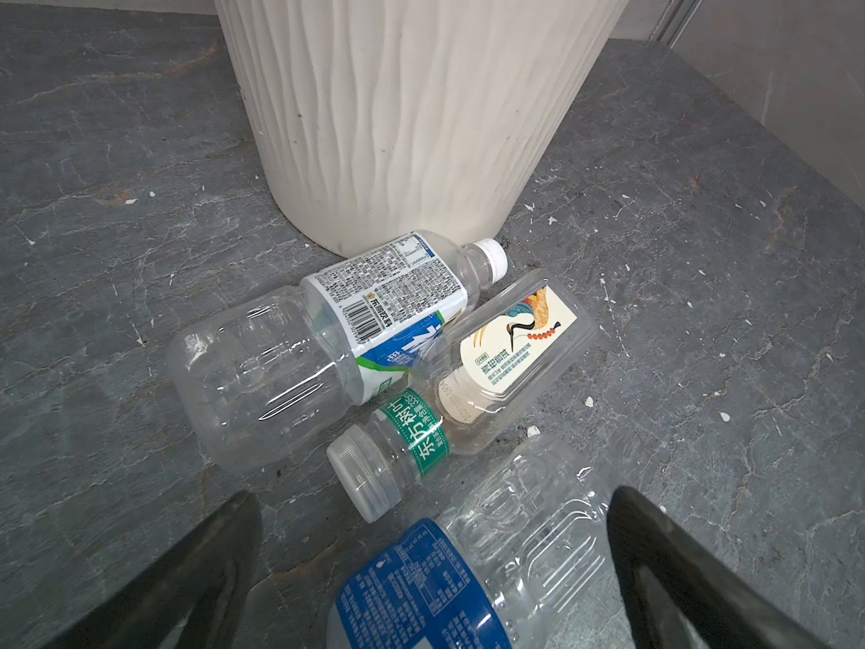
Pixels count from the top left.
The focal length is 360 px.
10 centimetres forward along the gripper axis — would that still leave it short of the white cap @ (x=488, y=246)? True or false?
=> true
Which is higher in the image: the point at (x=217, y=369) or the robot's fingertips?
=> In the image, the point at (x=217, y=369) appears higher than the robot's fingertips.
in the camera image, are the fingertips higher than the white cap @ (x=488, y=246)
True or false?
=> False.
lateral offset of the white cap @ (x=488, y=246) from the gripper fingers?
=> Probably 3.9 centimetres right.
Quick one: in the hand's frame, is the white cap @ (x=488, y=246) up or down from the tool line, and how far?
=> Moving 1.1 centimetres up aligns it.
